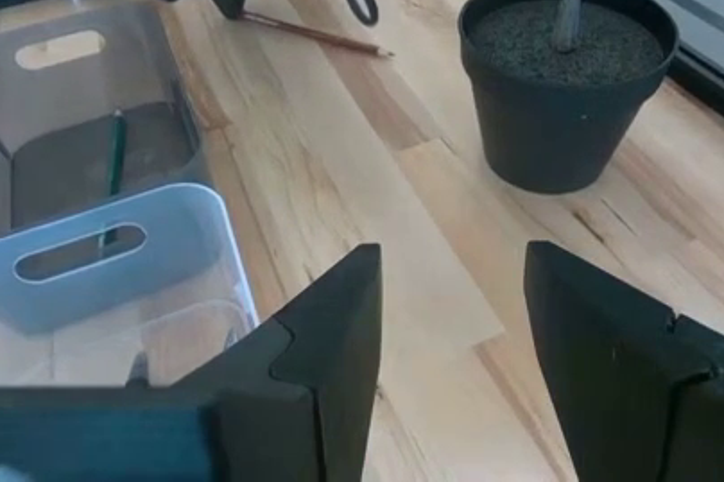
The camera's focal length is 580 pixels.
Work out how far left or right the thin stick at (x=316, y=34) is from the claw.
left by 8.4 cm
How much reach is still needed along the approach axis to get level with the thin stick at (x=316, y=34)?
42.3 cm
